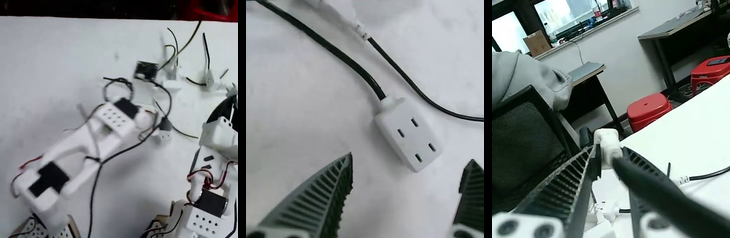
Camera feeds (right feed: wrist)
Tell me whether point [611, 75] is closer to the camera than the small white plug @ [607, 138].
no
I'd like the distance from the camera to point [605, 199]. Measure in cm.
37.1 centimeters
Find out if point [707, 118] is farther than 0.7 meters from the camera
no
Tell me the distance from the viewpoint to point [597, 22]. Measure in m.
1.548 meters
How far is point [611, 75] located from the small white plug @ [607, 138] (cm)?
155.0 centimeters
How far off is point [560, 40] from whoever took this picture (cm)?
155.7 centimeters
